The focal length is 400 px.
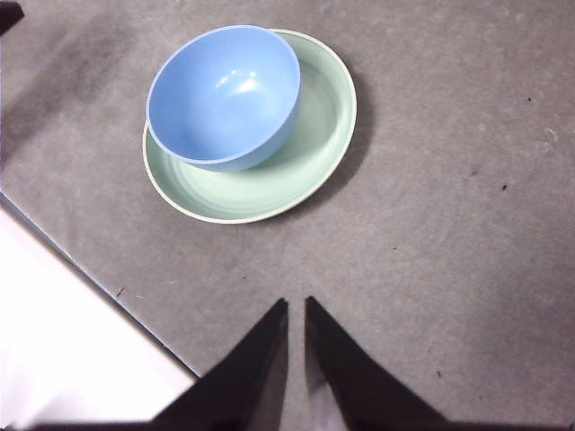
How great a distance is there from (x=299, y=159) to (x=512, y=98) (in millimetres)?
184

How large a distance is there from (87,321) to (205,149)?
183 mm

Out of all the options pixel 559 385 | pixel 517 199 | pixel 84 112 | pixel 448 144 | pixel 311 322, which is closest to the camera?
pixel 311 322

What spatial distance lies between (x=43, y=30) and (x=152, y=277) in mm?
386

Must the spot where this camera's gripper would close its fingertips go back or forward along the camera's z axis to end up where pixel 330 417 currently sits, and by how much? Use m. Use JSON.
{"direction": "back", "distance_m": 0.040}

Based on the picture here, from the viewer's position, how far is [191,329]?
0.33 metres

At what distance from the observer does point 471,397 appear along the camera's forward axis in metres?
0.27

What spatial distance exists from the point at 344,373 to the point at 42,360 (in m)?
0.37

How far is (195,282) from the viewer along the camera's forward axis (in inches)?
13.62

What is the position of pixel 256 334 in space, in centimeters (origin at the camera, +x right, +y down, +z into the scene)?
(-0.9, 2.9, 9.7)

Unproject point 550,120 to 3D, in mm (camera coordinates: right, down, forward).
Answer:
(204, -75, 324)

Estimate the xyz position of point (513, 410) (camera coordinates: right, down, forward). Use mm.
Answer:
(141, 127, 263)

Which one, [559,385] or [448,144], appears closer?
[559,385]

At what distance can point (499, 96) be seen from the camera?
341mm

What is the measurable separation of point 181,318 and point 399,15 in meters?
0.35

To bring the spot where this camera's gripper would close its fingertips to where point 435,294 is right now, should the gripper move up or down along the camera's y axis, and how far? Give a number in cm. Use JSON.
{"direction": "down", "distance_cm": 3.0}

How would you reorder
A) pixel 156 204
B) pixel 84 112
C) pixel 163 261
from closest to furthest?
pixel 163 261 → pixel 156 204 → pixel 84 112

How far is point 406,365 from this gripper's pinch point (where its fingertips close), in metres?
0.20

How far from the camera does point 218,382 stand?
0.08 meters

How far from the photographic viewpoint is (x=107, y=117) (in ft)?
1.44

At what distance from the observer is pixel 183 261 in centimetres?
35.6

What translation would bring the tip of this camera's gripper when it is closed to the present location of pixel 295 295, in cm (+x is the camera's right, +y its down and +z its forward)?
(-0.1, 3.5, 19.8)

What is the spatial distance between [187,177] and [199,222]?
4.9 cm

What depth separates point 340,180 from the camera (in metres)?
0.35

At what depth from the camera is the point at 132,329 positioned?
1.131ft

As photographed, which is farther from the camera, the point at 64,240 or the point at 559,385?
the point at 64,240
